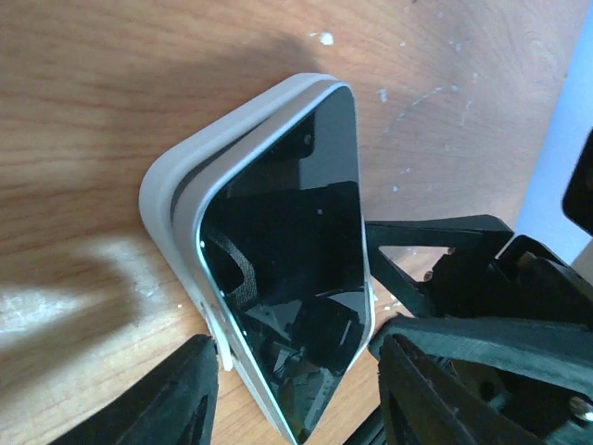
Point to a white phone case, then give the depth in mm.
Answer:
(159,185), 84 mm

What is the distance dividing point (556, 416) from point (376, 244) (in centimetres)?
8.8

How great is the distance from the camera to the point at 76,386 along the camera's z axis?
0.091 metres

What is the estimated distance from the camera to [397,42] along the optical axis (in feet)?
0.513

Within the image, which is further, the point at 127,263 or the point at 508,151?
the point at 508,151

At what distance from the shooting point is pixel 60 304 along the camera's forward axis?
8.2 cm

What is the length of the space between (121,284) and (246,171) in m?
0.043

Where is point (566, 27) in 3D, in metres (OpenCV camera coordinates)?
(0.333, -0.239, 0.438)

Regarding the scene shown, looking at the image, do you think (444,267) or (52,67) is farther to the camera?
(444,267)

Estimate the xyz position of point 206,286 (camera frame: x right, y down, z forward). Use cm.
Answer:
(-2.2, 1.6, 9.0)

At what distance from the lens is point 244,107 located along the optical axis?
0.336ft

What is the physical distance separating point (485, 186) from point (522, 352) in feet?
0.984

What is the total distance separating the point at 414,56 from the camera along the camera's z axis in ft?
0.563

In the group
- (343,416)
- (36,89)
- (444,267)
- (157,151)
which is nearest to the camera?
(36,89)

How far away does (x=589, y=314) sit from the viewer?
13.0 cm

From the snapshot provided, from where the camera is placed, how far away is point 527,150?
0.488 m

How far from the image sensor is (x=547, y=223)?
2.016 ft

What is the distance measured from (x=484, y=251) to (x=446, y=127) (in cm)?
9.5
